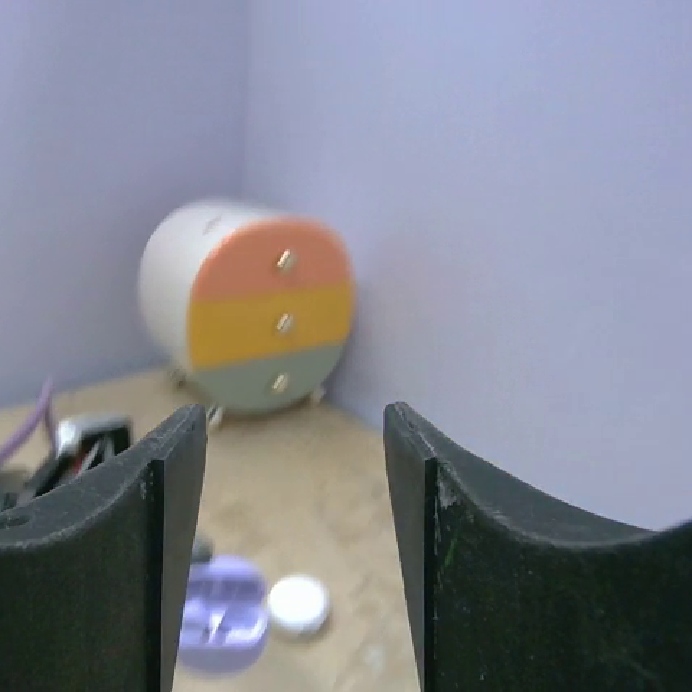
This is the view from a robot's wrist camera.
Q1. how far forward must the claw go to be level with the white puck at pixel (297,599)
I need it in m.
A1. The white puck at pixel (297,599): 0.048 meters.

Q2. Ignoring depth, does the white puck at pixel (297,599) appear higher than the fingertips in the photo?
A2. No.

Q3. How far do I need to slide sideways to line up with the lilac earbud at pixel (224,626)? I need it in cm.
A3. Maybe 3.5 centimeters left.

